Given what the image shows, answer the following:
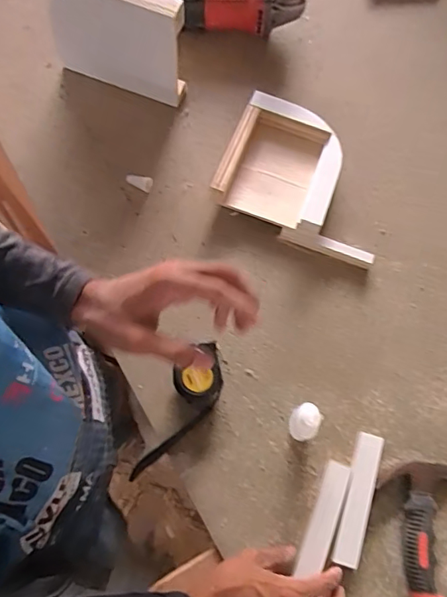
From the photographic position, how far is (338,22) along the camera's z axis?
80.3 cm

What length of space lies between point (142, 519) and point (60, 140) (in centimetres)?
95.1

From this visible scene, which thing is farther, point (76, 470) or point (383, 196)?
point (383, 196)

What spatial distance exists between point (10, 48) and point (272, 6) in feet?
1.25

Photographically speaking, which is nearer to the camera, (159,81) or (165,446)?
(165,446)

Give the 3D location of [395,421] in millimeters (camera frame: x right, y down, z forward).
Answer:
(211, 151, 615)

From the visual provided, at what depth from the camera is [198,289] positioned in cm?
42.1

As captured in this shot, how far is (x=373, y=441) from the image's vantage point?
594mm

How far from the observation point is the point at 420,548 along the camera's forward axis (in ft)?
1.79

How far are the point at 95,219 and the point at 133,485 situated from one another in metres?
0.85

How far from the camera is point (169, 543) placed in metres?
1.24

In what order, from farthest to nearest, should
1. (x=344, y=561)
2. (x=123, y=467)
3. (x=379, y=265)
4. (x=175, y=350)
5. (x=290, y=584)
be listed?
(x=123, y=467) > (x=379, y=265) > (x=344, y=561) > (x=290, y=584) > (x=175, y=350)

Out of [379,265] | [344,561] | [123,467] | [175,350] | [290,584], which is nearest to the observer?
[175,350]

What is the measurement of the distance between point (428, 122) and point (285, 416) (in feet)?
1.58

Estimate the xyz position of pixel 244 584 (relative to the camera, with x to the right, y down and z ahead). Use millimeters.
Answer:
(20, 277, 476)

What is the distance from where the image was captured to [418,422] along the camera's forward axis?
616mm

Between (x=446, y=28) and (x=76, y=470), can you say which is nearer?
(x=76, y=470)

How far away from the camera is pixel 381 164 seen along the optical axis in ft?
2.42

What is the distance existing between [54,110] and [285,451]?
0.56 m

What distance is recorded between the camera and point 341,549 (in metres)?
0.55

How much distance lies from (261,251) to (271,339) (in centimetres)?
12.2

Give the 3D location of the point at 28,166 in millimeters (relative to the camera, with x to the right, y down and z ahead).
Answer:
(-266, -178, 709)

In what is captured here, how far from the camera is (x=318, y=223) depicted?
66.0 cm
